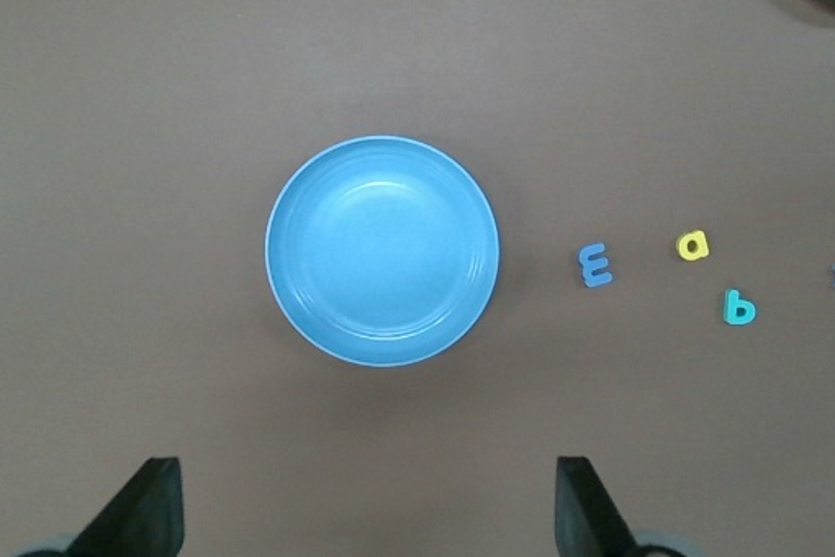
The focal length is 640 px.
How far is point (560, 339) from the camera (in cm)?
57.0
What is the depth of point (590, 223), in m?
0.559
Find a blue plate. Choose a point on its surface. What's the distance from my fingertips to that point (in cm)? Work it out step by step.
Where the fingertips would meet: pixel (371, 471), depth ~ 16.4 cm
Blue plate: pixel (382, 249), depth ~ 55.4 cm
Forward = object depth - fingertip depth = 55.4 - 16.4 = 39.0 cm
Right of the fingertips ~ -1.5 cm
Down from the fingertips ~ -4.6 cm
Total distance = sqrt(forward**2 + right**2 + down**2) = sqrt(39.0**2 + (-1.5)**2 + (-4.6)**2) = 39.3 cm
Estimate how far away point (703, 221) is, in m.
0.560
